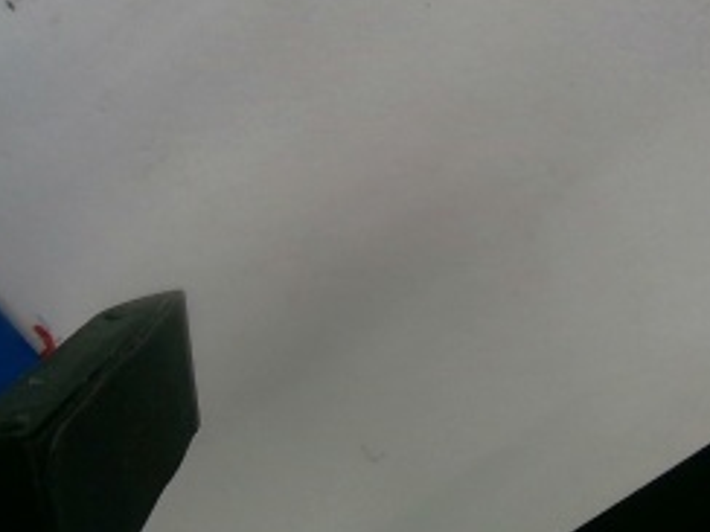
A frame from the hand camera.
point column 691, row 452 z distance from camera - 7.6 inches
measured depth of point column 222, row 79 - 7.0 inches
lens-to-point column 39, row 79 distance - 7.0 inches
